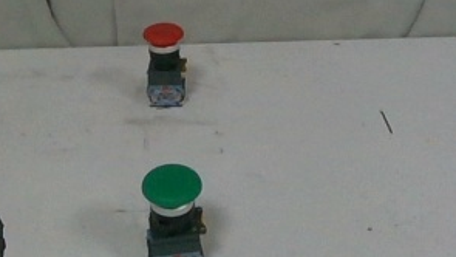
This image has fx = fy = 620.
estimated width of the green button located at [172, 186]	1.5 inches
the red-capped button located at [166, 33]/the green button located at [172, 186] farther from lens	The red-capped button
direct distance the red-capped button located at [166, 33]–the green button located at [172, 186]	8.7 inches
